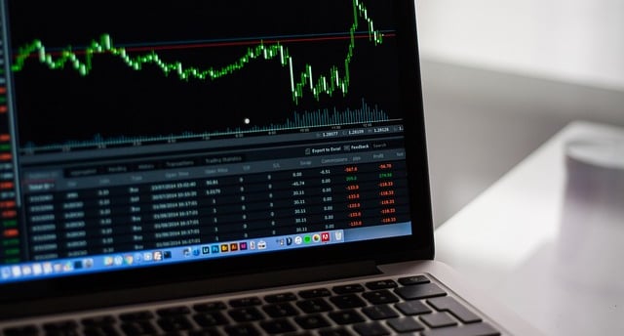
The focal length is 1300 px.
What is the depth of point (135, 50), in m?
0.713
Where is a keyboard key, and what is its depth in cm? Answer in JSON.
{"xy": [454, 309], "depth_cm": 70.2}
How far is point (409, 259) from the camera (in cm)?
75.8
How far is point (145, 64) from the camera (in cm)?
71.4
